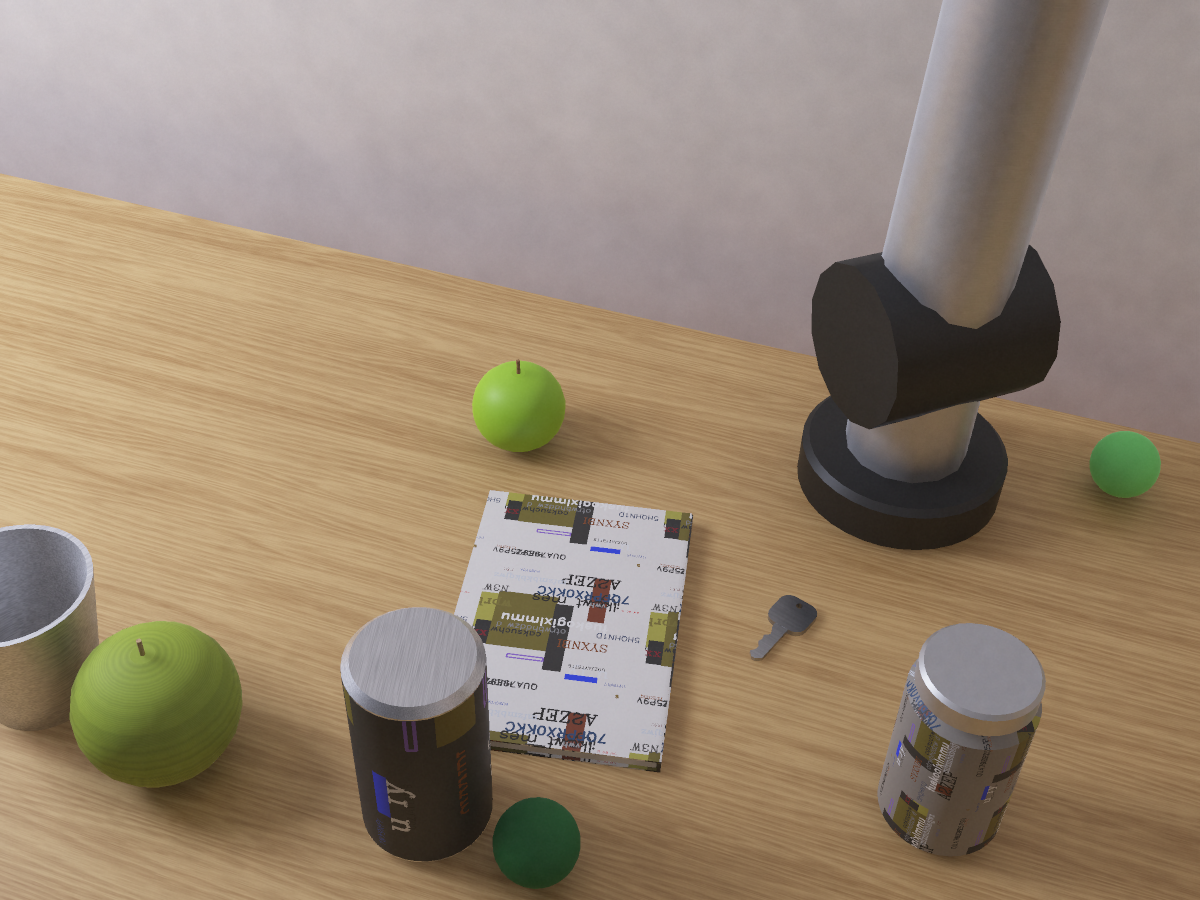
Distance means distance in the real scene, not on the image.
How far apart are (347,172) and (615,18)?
29.2cm

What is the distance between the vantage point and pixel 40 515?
867 mm

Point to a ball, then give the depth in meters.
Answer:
(536, 842), 0.659 meters

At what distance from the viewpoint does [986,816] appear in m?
0.678

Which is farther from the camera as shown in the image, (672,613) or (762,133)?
(762,133)

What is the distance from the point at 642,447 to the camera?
3.045 feet

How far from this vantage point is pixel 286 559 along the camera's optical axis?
844mm

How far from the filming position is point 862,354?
80.1 cm

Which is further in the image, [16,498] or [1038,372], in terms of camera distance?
[16,498]

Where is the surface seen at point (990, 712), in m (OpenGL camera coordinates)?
(0.176, -0.118, -0.629)

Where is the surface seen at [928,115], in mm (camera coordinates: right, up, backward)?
(167, 170, -712)

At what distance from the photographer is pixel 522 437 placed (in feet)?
2.923

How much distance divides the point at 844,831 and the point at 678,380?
0.369 meters

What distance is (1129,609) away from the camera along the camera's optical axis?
2.727 ft

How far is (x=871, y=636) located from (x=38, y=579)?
1.532 feet

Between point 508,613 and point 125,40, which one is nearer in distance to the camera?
point 508,613

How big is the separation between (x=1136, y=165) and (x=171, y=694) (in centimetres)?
70.4

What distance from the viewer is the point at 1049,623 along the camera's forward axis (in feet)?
2.695
